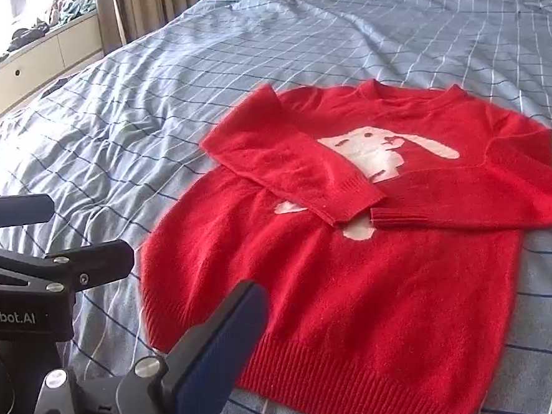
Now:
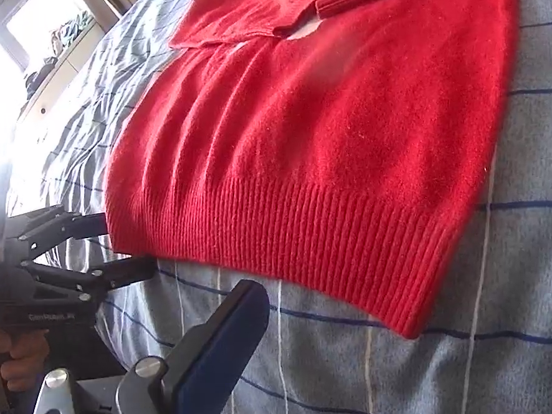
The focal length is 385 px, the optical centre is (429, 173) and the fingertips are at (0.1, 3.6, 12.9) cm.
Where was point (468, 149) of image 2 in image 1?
[477, 378]
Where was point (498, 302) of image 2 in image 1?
out of view
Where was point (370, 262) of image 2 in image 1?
out of view
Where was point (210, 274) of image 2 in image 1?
[260, 402]
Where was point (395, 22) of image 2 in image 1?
[435, 262]
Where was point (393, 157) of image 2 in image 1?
[430, 370]
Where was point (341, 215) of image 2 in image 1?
[390, 397]
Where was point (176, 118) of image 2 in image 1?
[224, 251]
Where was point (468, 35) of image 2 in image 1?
[484, 294]
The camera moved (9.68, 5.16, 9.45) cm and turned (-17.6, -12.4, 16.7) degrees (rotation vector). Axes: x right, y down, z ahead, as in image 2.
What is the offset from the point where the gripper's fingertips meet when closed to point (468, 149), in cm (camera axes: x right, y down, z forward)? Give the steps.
Same point in image 1: (477, 378)
Lens distortion: too large to triangulate
Estimated depth ≈ 15.2 cm
Right of the camera = (x − centre x) × depth / focal length = (468 − 429) × 15.2 / 385 = 1.5 cm
Down from the camera = (y − centre y) × depth / focal length = (149 − 173) × 15.2 / 385 = -0.9 cm
From the fingertips = (right, down, depth) − fingertips = (1.5, -0.9, 15.2) − (0.1, 3.6, 12.9) = (1.4, -4.5, 2.3) cm
Between the fingers? no
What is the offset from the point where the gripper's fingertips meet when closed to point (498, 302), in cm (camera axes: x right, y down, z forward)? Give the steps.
Same point in image 1: out of view, so can't triangulate
Estimated depth ≈ 13.8 cm
Right of the camera ≈ 2.6 cm
Down from the camera ≈ 4.9 cm
From the fingertips = (right, down, depth) − fingertips = (2.6, 4.9, 13.8) − (0.1, 3.6, 12.9) = (2.5, 1.3, 0.9) cm
Between the fingers? maybe
